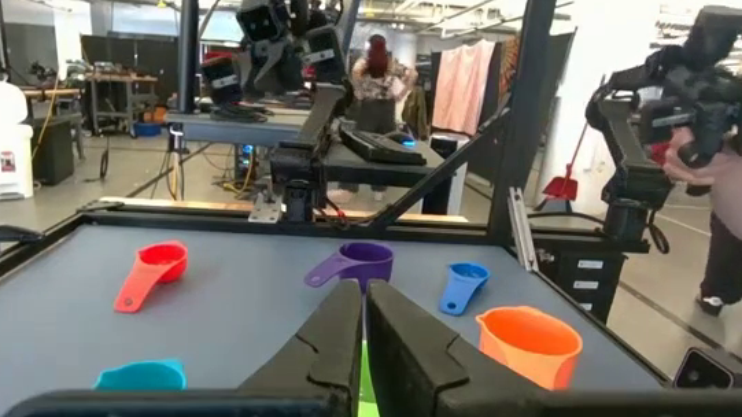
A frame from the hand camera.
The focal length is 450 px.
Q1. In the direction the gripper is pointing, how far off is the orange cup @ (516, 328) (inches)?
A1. Roughly 9.9 inches.

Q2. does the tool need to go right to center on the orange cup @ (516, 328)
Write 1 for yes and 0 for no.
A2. 1

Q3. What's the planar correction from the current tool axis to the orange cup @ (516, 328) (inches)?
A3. Right by 6.5 inches, down by 6.9 inches.

